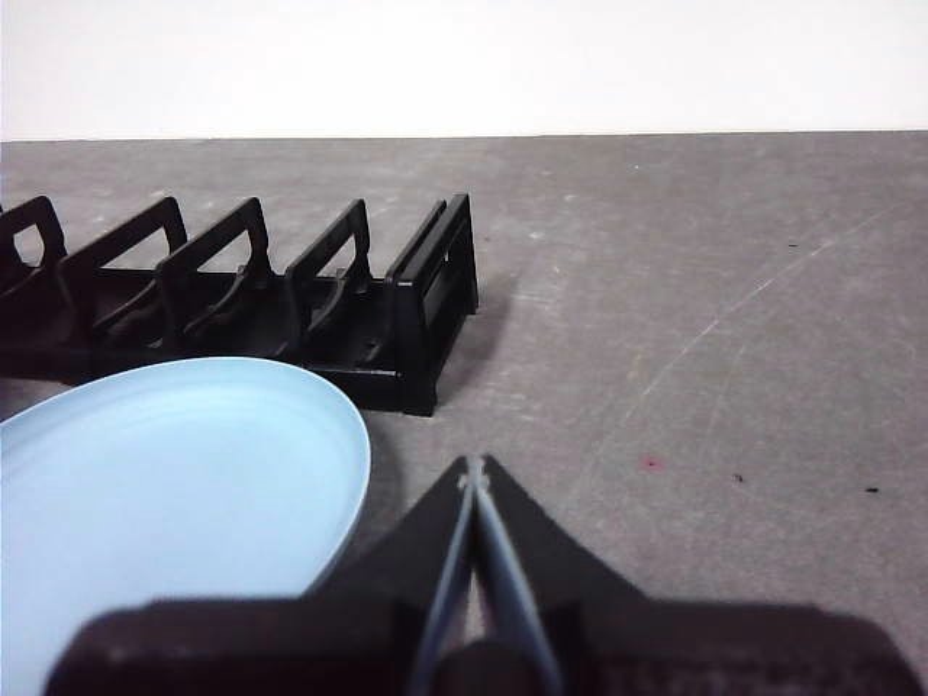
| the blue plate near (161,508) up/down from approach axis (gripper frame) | down: 4.2 inches |
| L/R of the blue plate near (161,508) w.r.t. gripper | left |
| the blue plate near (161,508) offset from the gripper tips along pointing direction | 6.0 inches |
